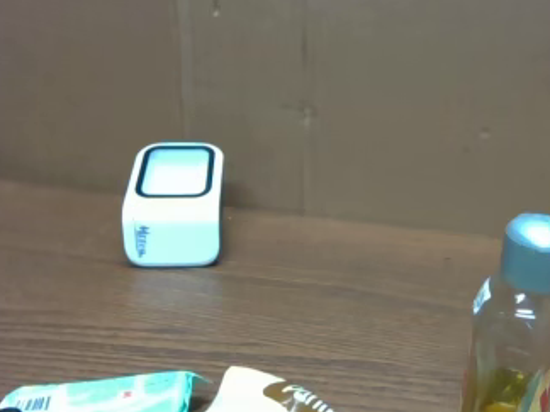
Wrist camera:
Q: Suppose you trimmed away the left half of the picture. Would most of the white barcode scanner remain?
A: No.
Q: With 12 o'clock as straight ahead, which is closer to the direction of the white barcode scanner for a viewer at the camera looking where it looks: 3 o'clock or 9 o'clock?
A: 9 o'clock.
